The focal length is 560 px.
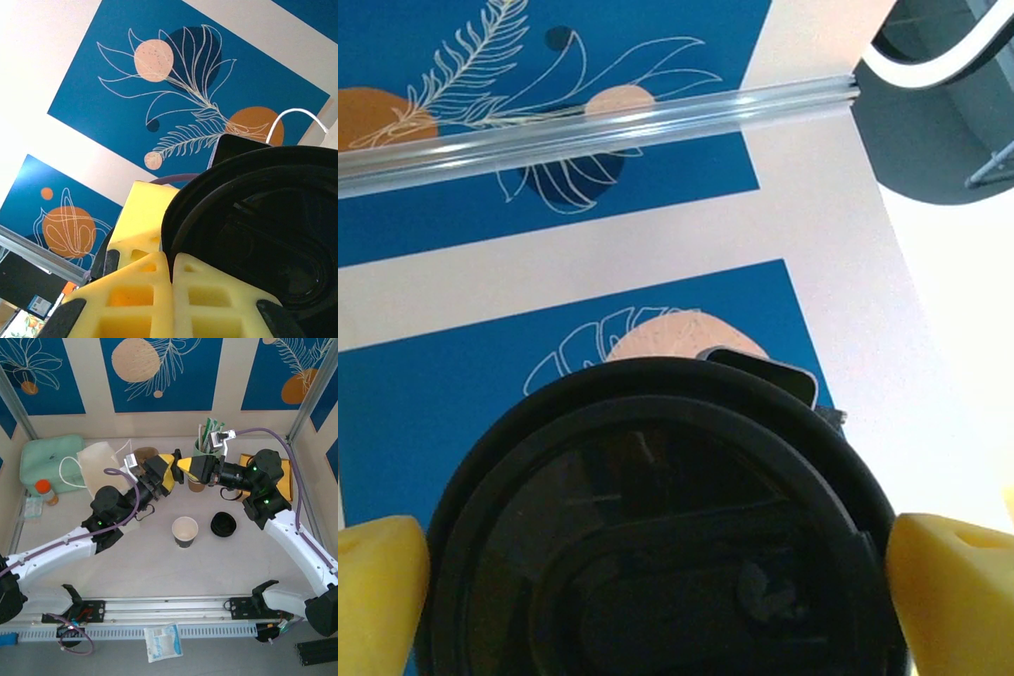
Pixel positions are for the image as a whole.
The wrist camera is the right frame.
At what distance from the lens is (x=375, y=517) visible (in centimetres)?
61.2

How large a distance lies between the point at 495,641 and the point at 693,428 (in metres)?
0.04

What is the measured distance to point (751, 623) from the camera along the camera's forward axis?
3.29 inches

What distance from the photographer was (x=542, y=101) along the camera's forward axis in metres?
0.72

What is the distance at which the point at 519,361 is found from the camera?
695 millimetres

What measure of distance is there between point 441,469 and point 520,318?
0.683 feet

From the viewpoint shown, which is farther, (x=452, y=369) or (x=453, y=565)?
(x=452, y=369)

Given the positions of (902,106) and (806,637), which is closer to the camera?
(806,637)

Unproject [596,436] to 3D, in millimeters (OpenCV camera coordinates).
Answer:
(-13, 16, 91)

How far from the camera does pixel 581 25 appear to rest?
622 millimetres

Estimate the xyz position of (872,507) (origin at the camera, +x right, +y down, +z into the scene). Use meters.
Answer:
(0.033, 0.028, 0.093)

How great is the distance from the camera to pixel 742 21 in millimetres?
694

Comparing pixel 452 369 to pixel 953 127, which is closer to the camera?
pixel 452 369

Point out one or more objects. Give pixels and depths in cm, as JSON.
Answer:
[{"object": "round black lid", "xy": [661, 535], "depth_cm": 8.5}]

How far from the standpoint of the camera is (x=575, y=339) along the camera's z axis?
0.72 metres

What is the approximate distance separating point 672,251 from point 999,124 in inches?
78.34

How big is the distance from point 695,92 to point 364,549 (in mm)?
816

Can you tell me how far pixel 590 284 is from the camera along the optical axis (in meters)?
0.74
